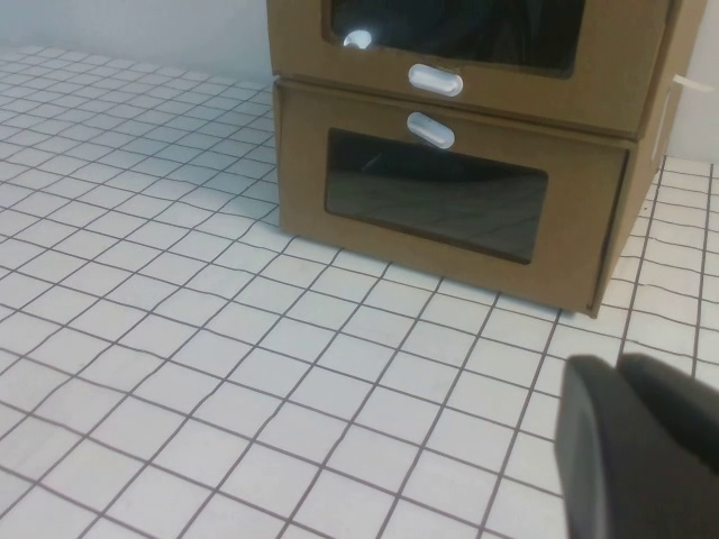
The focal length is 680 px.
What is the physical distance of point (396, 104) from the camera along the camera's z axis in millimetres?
496

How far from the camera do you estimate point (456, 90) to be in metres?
0.460

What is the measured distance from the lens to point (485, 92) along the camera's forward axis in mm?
454

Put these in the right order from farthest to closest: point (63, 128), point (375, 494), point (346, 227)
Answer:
point (63, 128)
point (346, 227)
point (375, 494)

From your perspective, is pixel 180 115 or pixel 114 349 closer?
pixel 114 349

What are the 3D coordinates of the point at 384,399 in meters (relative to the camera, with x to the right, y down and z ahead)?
(0.023, 0.081, 0.448)

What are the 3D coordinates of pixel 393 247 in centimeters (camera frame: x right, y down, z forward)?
(3.7, -2.5, 57.2)

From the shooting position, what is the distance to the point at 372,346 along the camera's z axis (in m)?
0.494

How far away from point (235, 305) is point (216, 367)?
0.073 meters

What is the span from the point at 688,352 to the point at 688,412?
17.90 inches

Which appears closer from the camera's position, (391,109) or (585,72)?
(585,72)

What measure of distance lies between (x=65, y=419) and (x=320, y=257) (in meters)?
0.248

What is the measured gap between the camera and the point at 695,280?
1.843 feet

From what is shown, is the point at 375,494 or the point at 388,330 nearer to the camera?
the point at 375,494

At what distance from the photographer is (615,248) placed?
0.478 metres

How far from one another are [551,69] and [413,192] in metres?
0.145

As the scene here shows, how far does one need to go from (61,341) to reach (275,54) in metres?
0.269

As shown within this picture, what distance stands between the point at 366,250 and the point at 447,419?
198 mm

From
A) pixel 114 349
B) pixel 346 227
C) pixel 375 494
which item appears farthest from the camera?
pixel 346 227

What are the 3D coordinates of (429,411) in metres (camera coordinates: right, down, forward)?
(0.051, 0.087, 0.439)

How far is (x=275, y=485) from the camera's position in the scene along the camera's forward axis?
39.1 centimetres

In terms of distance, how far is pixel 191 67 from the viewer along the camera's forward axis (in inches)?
41.33

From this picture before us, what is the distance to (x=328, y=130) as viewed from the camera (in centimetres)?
54.3
